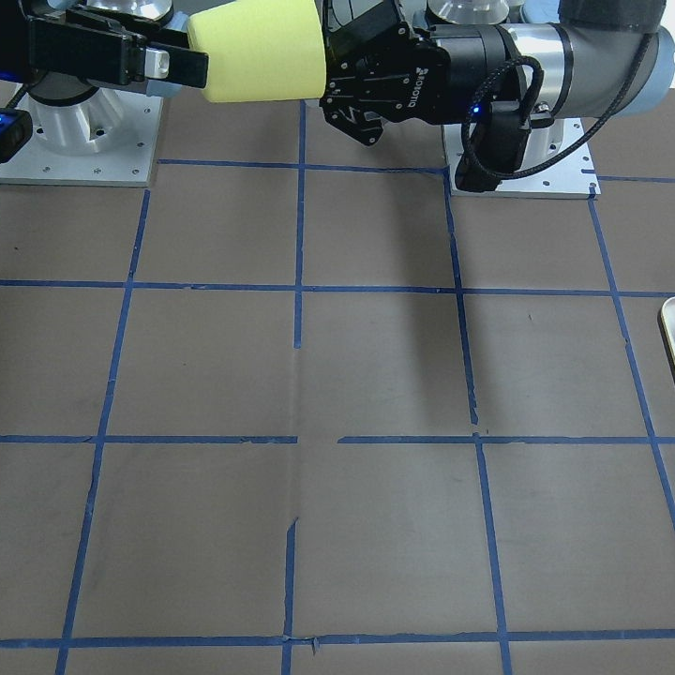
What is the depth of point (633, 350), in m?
0.942
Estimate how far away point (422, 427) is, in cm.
86.6
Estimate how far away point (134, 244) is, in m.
0.995
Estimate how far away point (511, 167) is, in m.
0.502
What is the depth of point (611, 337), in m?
0.951
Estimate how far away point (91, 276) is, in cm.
95.9
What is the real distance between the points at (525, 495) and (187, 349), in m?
0.493
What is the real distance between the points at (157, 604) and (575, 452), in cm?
55.1
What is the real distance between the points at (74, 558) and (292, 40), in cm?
62.9
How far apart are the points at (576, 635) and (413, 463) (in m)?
0.268
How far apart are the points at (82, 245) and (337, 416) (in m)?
0.475
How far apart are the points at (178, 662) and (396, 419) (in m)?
0.384
